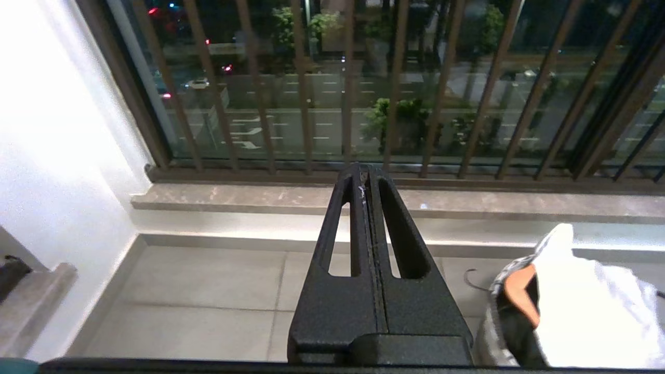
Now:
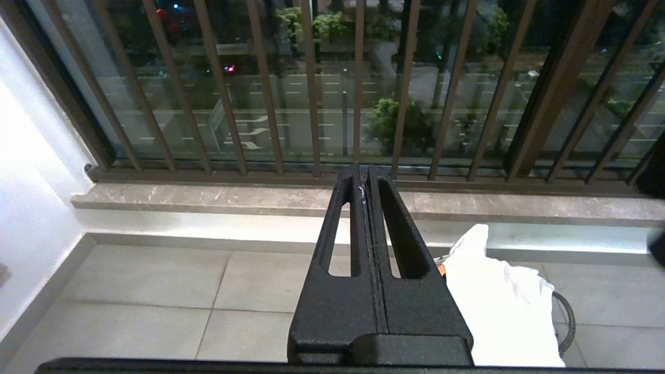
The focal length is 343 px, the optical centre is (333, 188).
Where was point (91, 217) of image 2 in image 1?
[146, 218]
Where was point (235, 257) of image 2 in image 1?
[291, 258]
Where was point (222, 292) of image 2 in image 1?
[283, 294]
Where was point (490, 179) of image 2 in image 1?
[557, 179]
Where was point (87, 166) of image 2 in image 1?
[146, 166]
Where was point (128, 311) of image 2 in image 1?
[189, 313]
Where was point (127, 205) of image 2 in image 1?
[188, 205]
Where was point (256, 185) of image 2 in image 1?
[320, 185]
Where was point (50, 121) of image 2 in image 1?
[118, 120]
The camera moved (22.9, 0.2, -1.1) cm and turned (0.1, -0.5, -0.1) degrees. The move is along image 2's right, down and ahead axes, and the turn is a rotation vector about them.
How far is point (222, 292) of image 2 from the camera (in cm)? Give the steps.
Same point in image 1: (283, 294)
Lens distortion: small
Without the rotation = (283, 294) rotated by (-0.1, 0.5, 0.1) degrees = (286, 294)
Disparity in x = 286 - 222 = 64 px
Pixels from centre = 286 - 333 = -47 px
Depth = (focal length * move right - pixels from centre * move ahead) / disparity = (343 * 22.9 - (-47) * (-1.1)) / 64 = (7854.7 - 51.7) / 64 = 7803 / 64 = 121.9 cm
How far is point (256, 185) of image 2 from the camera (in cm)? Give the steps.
Same point in image 1: (320, 185)
Lens distortion: small
Without the rotation = (320, 185) rotated by (-0.1, 0.5, 0.1) degrees = (323, 186)
Disparity in x = 323 - 256 = 67 px
Pixels from centre = 323 - 333 = -10 px
Depth = (focal length * move right - pixels from centre * move ahead) / disparity = (343 * 22.9 - (-10) * (-1.1)) / 67 = (7854.7 - 11) / 67 = 7843.7 / 67 = 117.1 cm
